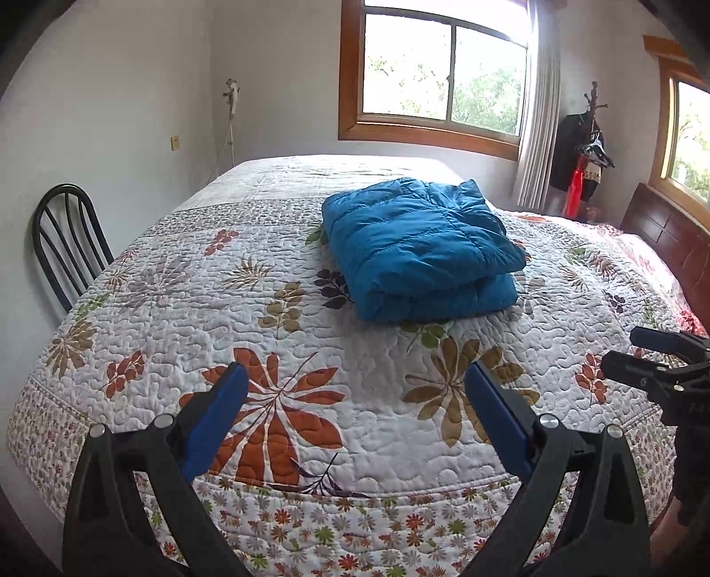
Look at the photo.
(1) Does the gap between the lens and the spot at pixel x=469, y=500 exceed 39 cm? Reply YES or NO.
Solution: NO.
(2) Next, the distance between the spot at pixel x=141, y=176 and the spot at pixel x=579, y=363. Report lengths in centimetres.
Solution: approx 175.1 cm
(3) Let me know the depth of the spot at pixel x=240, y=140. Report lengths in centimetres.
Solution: Around 164.7 cm.
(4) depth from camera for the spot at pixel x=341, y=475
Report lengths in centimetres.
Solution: Somewhere near 18.3 cm.
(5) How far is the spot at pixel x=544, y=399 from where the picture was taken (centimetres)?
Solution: About 22.9 cm from the camera.
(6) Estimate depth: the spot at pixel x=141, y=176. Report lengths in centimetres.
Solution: Its depth is about 100.4 cm.
